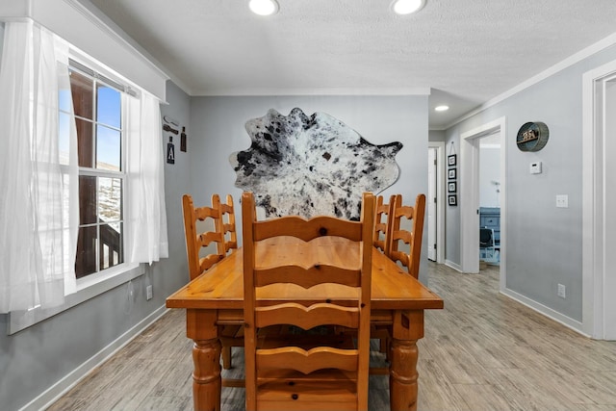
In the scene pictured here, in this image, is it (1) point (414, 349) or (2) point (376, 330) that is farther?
(2) point (376, 330)

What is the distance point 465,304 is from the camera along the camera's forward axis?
314 cm

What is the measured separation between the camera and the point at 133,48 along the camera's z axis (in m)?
2.15

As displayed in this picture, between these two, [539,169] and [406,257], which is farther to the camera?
[539,169]

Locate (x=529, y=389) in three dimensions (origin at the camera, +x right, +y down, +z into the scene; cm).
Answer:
(128, 106, 171)

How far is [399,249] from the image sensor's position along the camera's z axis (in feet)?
11.5

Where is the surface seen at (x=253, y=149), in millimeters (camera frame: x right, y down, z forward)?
(-640, -657, 3504)

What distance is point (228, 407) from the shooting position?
1574 mm

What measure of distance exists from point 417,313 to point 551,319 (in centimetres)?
255

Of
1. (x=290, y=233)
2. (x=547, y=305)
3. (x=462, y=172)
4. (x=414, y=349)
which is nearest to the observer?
(x=290, y=233)

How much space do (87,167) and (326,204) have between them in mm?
2276

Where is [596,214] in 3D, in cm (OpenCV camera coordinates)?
(230, 7, 238)

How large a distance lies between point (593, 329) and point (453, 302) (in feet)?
3.58

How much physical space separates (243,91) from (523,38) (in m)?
2.69

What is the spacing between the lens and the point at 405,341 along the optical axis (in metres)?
1.15

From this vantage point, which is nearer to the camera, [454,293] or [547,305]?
[547,305]

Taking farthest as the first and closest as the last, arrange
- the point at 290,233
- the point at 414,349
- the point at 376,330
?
the point at 376,330, the point at 414,349, the point at 290,233

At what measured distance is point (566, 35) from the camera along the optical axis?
7.41 feet

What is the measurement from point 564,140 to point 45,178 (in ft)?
12.6

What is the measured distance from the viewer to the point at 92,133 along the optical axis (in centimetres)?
209

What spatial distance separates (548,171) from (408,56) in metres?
1.76

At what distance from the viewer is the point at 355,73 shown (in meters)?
3.01

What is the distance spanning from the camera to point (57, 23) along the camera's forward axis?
151 cm
